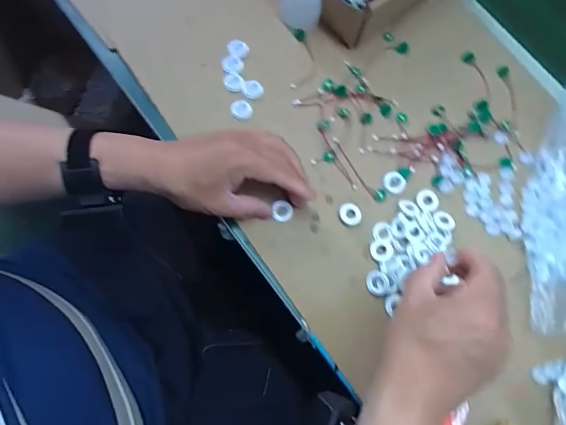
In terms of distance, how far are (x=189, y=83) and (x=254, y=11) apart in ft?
0.758

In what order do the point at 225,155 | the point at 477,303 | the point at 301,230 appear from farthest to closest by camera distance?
1. the point at 301,230
2. the point at 225,155
3. the point at 477,303

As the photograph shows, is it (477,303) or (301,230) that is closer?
(477,303)

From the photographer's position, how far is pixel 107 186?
0.411m

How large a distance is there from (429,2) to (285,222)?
34.5 centimetres

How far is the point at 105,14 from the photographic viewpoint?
0.654 metres

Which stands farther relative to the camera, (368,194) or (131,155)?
(368,194)

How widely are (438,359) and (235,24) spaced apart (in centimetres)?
55.3

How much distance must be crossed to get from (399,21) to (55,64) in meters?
1.059

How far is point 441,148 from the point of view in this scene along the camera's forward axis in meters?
0.488

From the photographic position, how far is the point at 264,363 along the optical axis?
0.559 m

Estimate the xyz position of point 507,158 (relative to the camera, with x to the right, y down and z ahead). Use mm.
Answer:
(262, -64, 492)

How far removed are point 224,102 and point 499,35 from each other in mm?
495

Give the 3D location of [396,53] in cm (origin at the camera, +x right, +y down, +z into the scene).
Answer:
(14.2, -19.8, 52.5)

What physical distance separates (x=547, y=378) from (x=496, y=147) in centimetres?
25.4

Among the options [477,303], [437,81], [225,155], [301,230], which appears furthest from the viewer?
[437,81]

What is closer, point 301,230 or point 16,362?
point 16,362

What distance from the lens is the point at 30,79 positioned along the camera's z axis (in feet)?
4.073

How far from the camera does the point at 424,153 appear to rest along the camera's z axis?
1.606 ft

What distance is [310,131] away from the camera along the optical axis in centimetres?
48.1

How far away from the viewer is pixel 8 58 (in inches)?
47.60

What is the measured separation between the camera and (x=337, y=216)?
45.9cm

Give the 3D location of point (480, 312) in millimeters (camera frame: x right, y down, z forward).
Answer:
(141, 71, 302)
